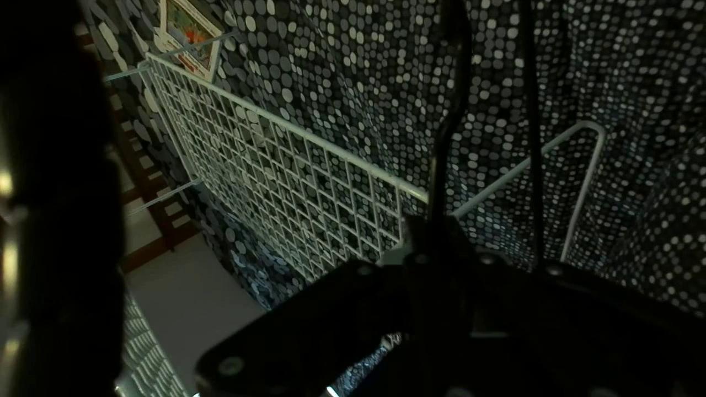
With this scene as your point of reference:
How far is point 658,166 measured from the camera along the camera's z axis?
30.4 centimetres

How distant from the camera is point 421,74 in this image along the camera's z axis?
0.41 meters

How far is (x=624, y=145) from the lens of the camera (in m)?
0.32

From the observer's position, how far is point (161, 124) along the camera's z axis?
1.39 metres

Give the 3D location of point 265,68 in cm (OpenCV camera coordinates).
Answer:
(-14.1, -20.6, 63.5)

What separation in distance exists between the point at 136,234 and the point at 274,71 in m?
1.75

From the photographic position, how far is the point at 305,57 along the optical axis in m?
0.56

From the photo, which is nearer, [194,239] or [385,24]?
[385,24]

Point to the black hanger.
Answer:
(452, 127)

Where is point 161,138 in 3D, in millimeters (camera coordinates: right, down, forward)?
(-715, -225, 1489)

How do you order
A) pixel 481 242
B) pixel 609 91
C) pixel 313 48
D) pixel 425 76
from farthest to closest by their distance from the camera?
1. pixel 313 48
2. pixel 481 242
3. pixel 425 76
4. pixel 609 91

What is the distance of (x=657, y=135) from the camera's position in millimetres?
294

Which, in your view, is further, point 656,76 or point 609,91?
point 609,91

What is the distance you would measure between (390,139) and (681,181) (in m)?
0.30

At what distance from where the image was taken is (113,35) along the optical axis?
1.25 meters

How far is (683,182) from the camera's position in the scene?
0.797 feet

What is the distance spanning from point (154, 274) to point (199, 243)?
0.27 m

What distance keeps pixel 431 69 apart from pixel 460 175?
11.5 centimetres
